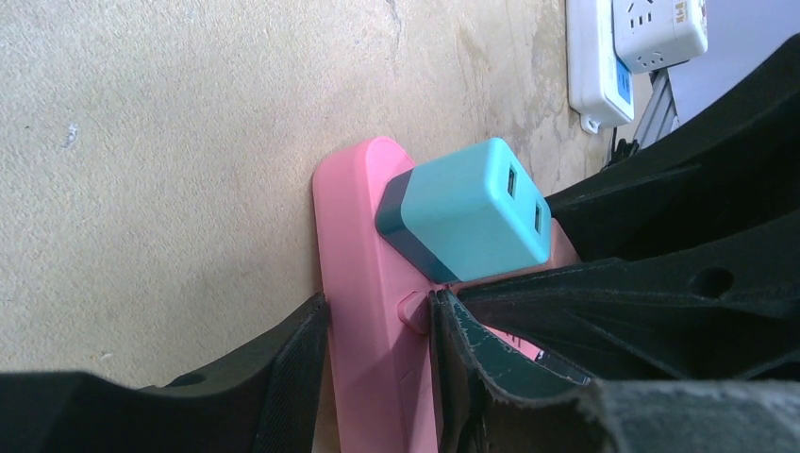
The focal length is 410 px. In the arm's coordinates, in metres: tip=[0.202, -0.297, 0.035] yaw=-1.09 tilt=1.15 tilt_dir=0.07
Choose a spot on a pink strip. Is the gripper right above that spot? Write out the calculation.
Pink strip: pixel (364, 283)
Spot straight below the gripper: (384, 296)
Error right in the image ≈ -0.014 m
Error up in the image ≈ 0.004 m
Image right, in the arm's axes = (cos(yaw), sin(yaw)) = (cos(-1.09), sin(-1.09)) = (0.462, -0.887)
Image up, in the arm's axes = (-sin(yaw), cos(yaw)) = (0.887, 0.462)
Move = error right * image right + error up * image up = -0.014 * (0.462, -0.887) + 0.004 * (0.887, 0.462) = (-0.003, 0.014) m
Target = tip + move = (0.202, -0.297) + (-0.003, 0.014) = (0.199, -0.283) m
Distance to move = sqrt((-0.003)^2 + 0.014^2) = 0.014 m
Lined up (within 0.02 m)? 0.014 < 0.02, so yes
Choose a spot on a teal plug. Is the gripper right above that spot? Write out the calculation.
Teal plug: pixel (468, 209)
Spot straight below the gripper: (384, 296)
Error right in the image ≈ -0.008 m (as if seen from straight overhead; perspective puts the point's pixel right of the landing spot)
Error up in the image ≈ 0.024 m
Image right, in the arm's axes = (cos(yaw), sin(yaw)) = (cos(-1.09), sin(-1.09)) = (0.462, -0.887)
Image up, in the arm's axes = (-sin(yaw), cos(yaw)) = (0.887, 0.462)
Move = error right * image right + error up * image up = -0.008 * (0.462, -0.887) + 0.024 * (0.887, 0.462) = (0.018, 0.018) m
Target = tip + move = (0.202, -0.297) + (0.018, 0.018) = (0.220, -0.279) m
Distance to move = sqrt(0.018^2 + 0.018^2) = 0.025 m
Lined up (within 0.02 m)? 0.025 >= 0.02, so no
